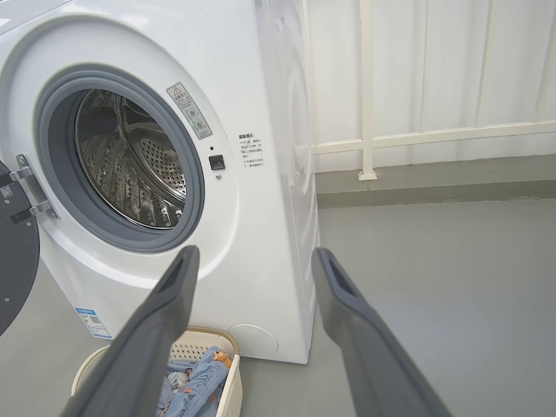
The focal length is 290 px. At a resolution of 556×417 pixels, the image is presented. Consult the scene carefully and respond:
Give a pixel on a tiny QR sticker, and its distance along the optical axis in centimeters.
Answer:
(7,191), 44.2 centimeters

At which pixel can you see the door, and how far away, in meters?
[0, 278], 0.442 meters

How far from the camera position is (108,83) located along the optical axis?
1.222ft

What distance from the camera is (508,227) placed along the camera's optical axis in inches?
36.31

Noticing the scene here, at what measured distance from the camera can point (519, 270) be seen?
0.761 metres

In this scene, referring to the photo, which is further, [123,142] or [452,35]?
[452,35]

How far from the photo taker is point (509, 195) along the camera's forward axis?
3.437ft

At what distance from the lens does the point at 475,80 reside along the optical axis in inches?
39.82

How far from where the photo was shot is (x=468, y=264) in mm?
807

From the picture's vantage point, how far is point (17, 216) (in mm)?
460

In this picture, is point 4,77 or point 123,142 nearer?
point 4,77

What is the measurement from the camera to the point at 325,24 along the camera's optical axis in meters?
1.002

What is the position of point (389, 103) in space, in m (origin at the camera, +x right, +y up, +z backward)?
(0.405, 0.386, -1.096)

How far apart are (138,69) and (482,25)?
42.33 inches

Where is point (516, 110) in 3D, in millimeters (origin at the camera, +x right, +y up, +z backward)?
(808, 333, -1035)

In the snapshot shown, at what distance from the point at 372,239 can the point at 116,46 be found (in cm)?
86.4

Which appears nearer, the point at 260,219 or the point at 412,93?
the point at 260,219

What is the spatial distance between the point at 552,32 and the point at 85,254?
4.682 ft

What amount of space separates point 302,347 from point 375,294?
28.9 centimetres
